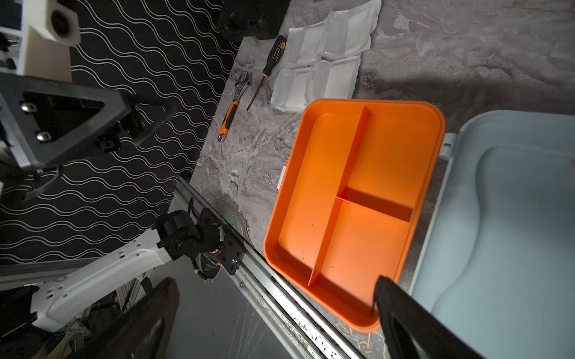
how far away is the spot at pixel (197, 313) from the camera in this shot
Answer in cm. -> 53.7
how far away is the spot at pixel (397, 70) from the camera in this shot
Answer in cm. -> 34.1
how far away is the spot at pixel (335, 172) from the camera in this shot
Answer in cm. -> 26.4
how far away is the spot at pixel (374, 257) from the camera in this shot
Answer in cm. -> 21.8
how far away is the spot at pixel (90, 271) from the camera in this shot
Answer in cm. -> 36.1
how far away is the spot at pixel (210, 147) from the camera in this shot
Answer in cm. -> 64.0
